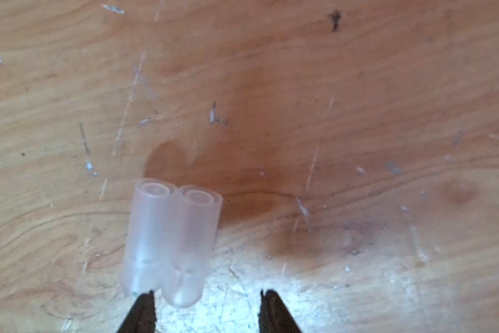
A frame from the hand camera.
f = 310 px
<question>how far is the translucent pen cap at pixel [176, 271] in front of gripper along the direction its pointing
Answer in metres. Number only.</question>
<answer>0.013</answer>
